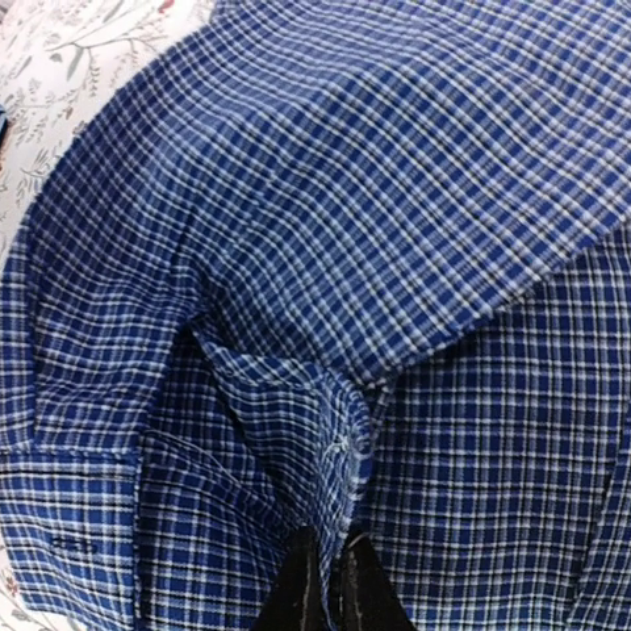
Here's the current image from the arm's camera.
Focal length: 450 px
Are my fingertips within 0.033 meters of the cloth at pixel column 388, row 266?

No

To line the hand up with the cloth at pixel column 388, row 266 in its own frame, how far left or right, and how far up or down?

Right by 0.017 meters, then up by 0.045 meters

